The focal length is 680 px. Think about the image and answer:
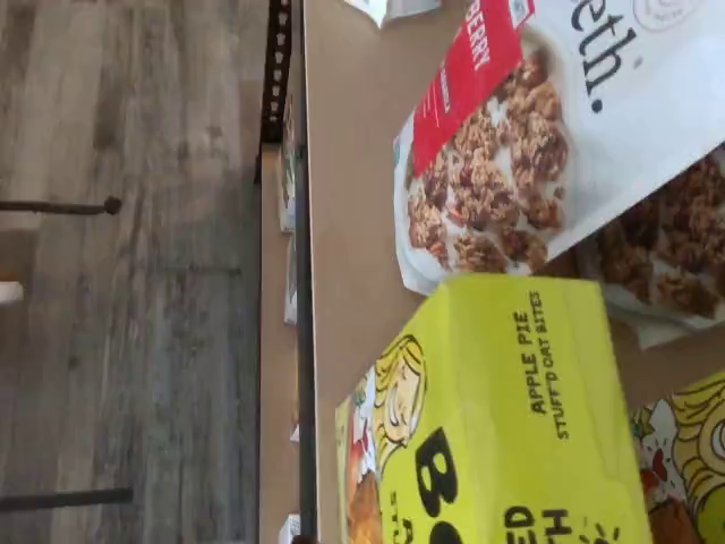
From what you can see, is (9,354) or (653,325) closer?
(653,325)

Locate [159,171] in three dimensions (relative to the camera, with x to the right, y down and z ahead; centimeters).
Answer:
(-37.0, -19.6, 119.2)

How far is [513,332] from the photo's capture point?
18.4 centimetres

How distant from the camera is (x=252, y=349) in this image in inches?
42.76

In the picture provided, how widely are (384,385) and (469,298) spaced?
65 mm

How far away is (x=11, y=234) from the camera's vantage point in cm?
109.3

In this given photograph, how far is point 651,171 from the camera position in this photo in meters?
0.219

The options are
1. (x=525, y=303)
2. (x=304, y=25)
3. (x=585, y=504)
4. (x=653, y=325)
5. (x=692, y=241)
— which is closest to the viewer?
(x=585, y=504)

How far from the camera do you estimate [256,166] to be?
1.195 meters

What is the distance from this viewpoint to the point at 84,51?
1.275m

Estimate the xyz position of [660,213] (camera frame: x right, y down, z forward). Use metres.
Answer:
(0.133, -0.032, 0.316)

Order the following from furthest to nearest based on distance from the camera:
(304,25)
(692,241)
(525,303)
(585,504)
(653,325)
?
(304,25)
(653,325)
(692,241)
(525,303)
(585,504)

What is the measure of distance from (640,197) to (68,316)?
99.7 cm

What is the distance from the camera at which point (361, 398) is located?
10.59 inches

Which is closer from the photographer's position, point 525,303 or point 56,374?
point 525,303

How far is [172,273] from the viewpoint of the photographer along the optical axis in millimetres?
1114

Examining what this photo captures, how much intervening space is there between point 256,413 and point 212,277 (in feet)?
0.793

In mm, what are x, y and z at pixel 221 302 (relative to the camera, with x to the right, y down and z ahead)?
(-245, 29, 1110)

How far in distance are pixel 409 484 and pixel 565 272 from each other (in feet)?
0.642

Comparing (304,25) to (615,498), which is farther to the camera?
(304,25)

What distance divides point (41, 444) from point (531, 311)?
3.133 feet

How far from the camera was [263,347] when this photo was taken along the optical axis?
3.323 ft

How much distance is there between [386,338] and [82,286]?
2.841ft
